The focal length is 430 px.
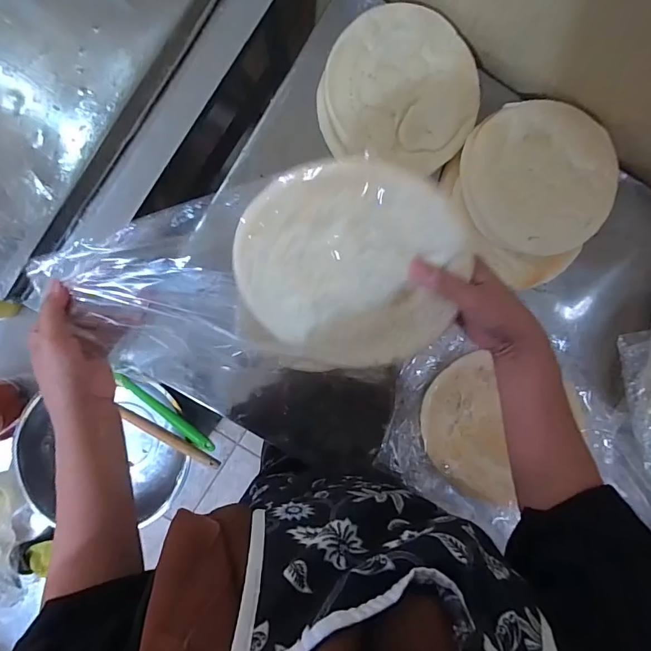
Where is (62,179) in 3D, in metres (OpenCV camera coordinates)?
(-0.311, -0.173, 0.508)

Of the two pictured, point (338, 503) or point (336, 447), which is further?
point (336, 447)

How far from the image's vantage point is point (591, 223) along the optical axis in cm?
56.4

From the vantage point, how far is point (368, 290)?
1.271 feet

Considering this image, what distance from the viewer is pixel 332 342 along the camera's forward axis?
42.5 cm

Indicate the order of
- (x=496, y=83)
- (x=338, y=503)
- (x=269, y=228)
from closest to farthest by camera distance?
(x=338, y=503) → (x=269, y=228) → (x=496, y=83)

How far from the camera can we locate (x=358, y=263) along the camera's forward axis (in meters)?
0.372

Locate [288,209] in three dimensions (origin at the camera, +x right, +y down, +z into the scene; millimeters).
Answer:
(-29, -92, 343)

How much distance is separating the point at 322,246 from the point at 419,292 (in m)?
0.098

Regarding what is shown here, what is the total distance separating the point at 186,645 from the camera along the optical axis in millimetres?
199

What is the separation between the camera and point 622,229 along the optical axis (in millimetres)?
596

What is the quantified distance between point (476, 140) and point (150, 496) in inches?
29.76

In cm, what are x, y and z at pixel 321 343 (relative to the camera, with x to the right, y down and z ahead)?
(-0.4, 1.8, 42.9)

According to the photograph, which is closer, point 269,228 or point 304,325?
point 269,228

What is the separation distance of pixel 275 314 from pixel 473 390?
327 millimetres

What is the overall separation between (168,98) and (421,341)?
433 mm

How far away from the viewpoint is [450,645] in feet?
0.634

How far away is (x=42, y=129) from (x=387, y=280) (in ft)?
1.471

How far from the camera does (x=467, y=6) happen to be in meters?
0.535

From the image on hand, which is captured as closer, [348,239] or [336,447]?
[348,239]

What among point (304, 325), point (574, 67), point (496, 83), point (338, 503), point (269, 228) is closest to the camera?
point (338, 503)

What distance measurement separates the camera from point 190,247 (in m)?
0.593
